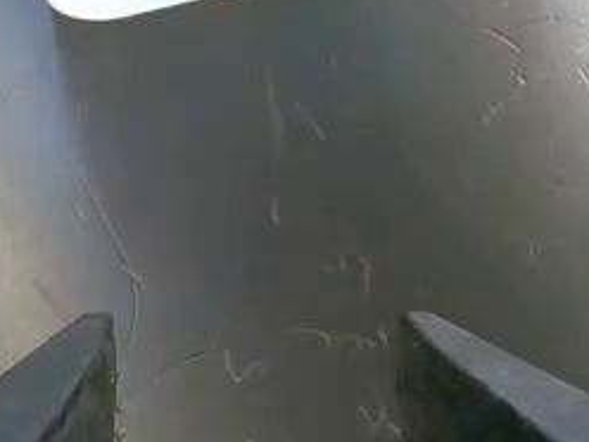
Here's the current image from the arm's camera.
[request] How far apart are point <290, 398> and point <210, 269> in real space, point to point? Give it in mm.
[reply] 38 mm
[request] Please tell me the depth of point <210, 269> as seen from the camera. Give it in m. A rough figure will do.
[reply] 0.19 m
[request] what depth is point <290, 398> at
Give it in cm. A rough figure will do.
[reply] 17 cm
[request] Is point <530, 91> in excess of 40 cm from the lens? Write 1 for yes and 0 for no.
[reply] 0
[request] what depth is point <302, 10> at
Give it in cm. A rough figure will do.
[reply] 25 cm
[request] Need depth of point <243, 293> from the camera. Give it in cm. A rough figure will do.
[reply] 18 cm
